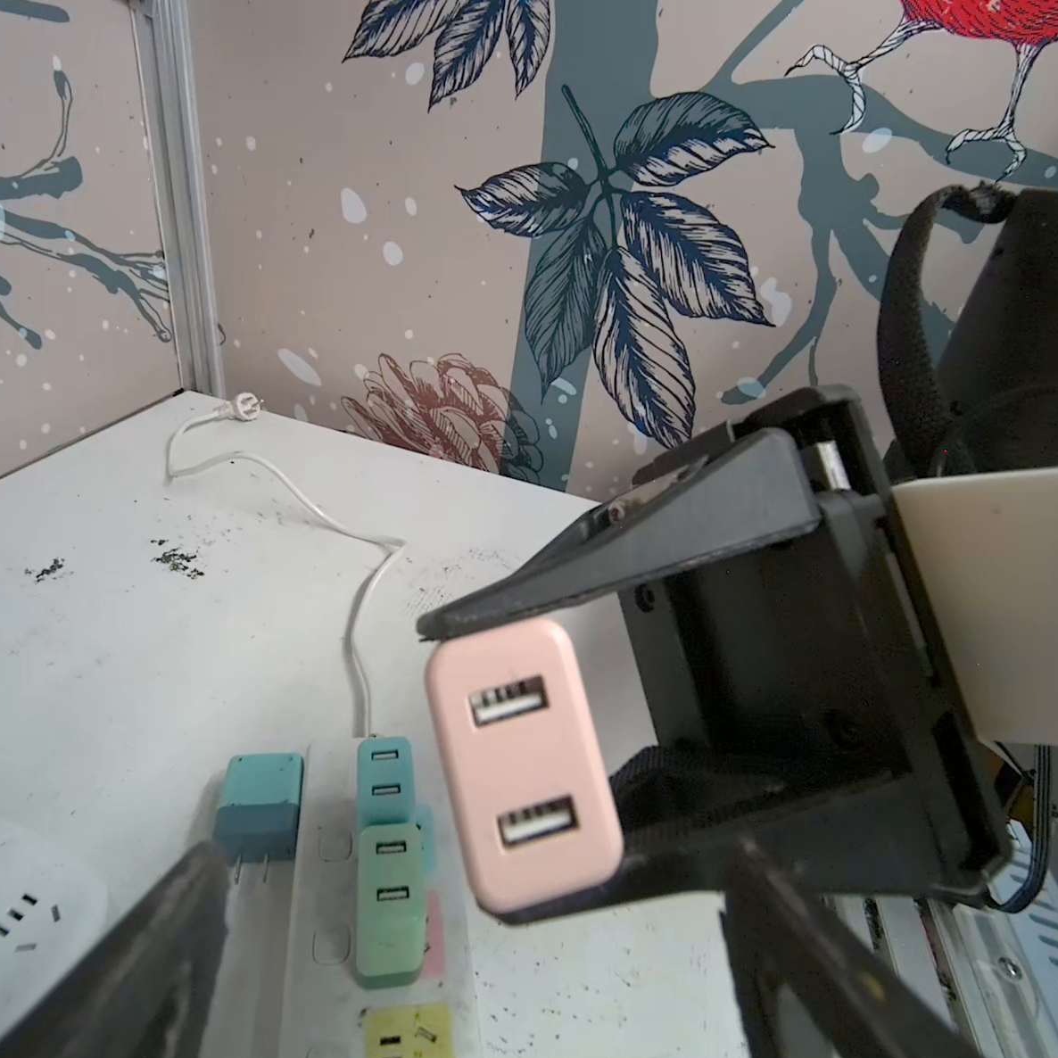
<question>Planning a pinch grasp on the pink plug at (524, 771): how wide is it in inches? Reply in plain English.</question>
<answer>The pink plug at (524, 771): about 1.0 in.</answer>
